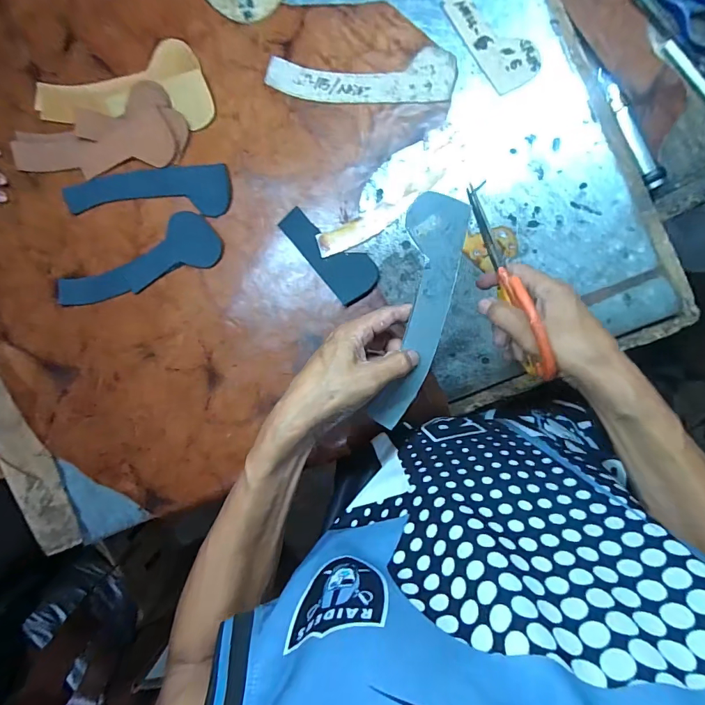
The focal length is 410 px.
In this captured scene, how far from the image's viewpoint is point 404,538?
292 mm

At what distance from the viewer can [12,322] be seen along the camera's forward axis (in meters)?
0.525

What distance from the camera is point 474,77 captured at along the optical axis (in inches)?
17.61

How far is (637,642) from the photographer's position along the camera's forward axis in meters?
0.185

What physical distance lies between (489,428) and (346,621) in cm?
23.2

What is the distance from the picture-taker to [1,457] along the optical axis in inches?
21.64

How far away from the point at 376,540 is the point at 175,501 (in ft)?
1.060

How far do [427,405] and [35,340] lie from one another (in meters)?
0.503

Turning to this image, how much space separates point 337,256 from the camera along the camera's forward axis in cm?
47.6

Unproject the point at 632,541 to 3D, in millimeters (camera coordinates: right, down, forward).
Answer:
(166, 112, 241)

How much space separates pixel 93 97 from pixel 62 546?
576mm

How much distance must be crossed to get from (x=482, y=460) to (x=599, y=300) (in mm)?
239

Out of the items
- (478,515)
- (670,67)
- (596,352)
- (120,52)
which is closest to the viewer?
(478,515)

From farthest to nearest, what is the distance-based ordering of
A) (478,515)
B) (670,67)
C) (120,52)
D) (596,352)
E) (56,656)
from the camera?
(56,656) → (120,52) → (670,67) → (596,352) → (478,515)

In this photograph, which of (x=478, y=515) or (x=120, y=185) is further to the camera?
(x=120, y=185)

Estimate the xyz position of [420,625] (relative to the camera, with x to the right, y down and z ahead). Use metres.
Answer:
(0.037, 0.147, 0.220)

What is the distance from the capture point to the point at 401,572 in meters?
0.268

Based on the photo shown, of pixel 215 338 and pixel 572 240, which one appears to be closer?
pixel 572 240

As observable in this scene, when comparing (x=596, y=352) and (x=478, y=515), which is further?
(x=596, y=352)

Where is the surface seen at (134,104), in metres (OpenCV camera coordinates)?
(-0.257, -0.292, 0.479)

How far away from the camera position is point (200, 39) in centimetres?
47.0

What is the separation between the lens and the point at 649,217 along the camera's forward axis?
1.406 ft

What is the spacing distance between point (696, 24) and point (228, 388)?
0.652 m
